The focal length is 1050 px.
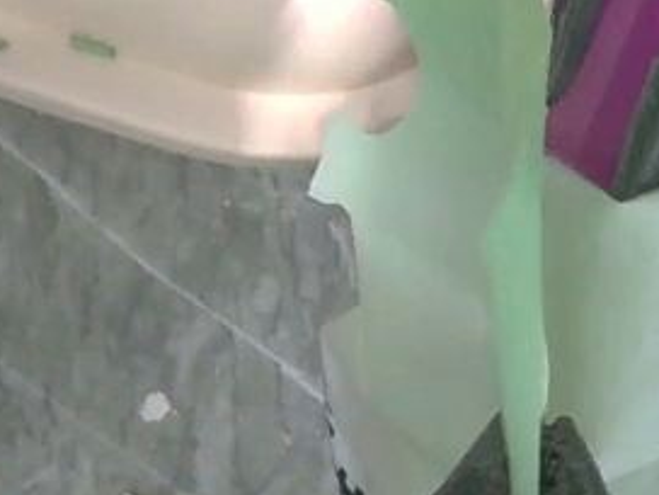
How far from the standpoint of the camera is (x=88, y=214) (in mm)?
277

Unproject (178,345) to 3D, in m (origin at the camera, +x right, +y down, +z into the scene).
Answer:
(-0.036, 0.025, 0.276)

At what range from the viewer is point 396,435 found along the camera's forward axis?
17.0 cm

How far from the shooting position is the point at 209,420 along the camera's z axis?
27.4 centimetres

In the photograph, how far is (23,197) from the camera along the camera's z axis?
0.27m

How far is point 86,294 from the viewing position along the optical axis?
0.27m

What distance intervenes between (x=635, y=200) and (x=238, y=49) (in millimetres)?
81

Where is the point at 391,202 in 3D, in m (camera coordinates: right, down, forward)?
(0.010, -0.007, 0.169)

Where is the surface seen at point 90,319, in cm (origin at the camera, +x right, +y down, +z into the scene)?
(-5.5, 1.8, 27.2)

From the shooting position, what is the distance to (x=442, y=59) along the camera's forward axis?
155 millimetres

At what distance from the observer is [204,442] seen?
0.27 m

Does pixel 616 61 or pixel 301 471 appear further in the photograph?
pixel 301 471

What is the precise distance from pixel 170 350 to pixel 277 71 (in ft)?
0.32

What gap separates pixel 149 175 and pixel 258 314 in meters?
0.04

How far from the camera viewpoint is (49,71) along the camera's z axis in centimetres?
19.8

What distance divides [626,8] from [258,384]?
158 millimetres

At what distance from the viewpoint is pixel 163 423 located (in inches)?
10.68

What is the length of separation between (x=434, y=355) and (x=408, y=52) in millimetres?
70
